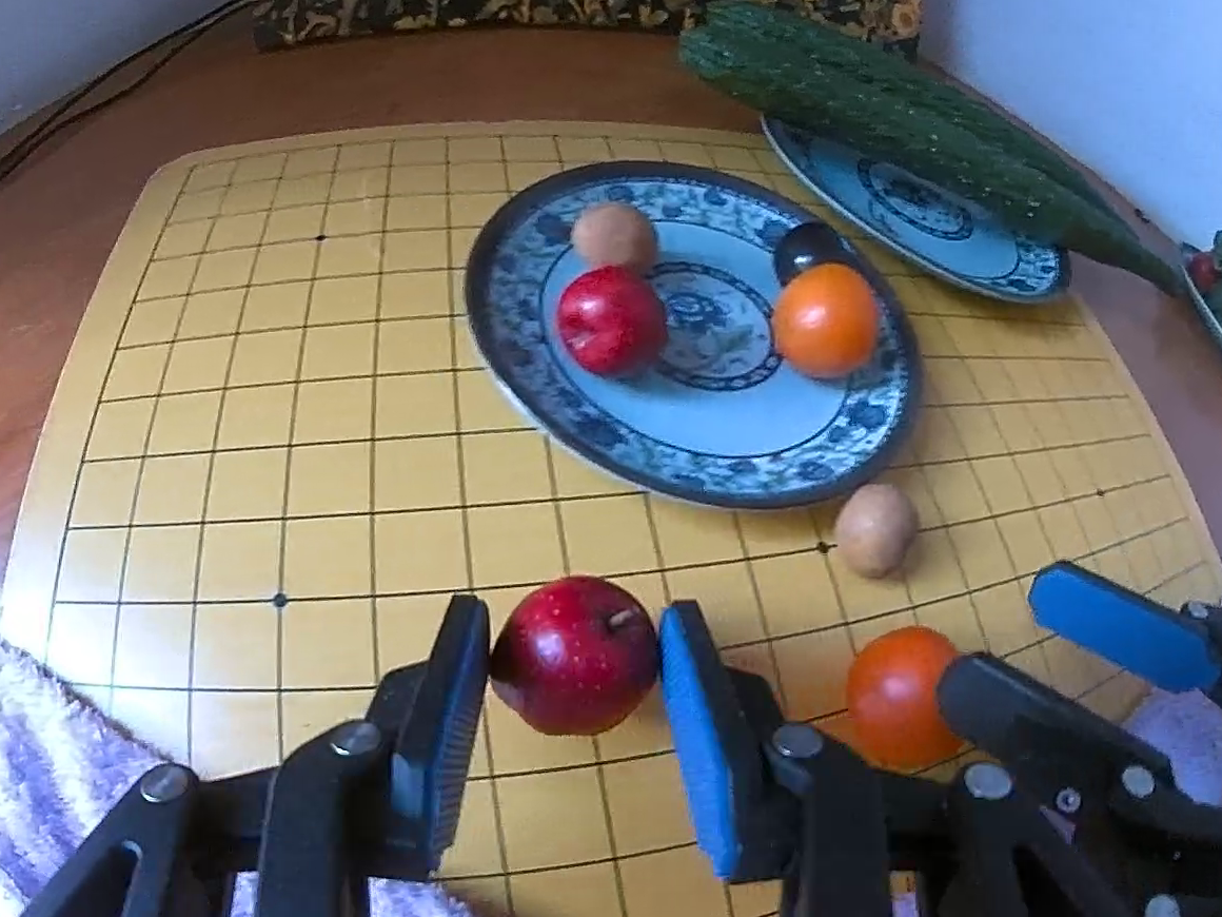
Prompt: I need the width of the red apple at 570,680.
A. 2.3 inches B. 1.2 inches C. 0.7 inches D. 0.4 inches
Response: B

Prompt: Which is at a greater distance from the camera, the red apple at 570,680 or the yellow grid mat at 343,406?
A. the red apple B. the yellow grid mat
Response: B

